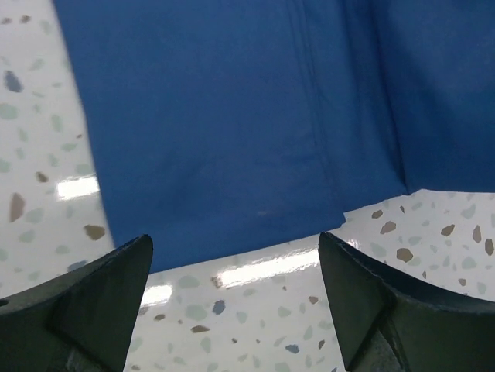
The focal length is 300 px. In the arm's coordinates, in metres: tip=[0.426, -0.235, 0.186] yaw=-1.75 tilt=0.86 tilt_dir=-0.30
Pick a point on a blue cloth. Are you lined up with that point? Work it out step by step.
Blue cloth: pixel (248, 122)
Spot straight below the gripper: (220, 214)
Error right in the picture ~ 0.029 m
Error up in the picture ~ 0.095 m
Picture right, in the arm's axes = (cos(yaw), sin(yaw)) = (cos(-1.75), sin(-1.75)) = (-0.178, -0.984)
Picture up, in the arm's axes = (-sin(yaw), cos(yaw)) = (0.984, -0.178)
Move = error right * picture right + error up * picture up = 0.029 * (-0.178, -0.984) + 0.095 * (0.984, -0.178) = (0.088, -0.045) m
Target = tip + move = (0.426, -0.235) + (0.088, -0.045) = (0.514, -0.280) m
Distance to move = sqrt(0.088**2 + (-0.045)**2) = 0.099 m
Lined up (within 0.02 m)? 0.099 >= 0.02, so no
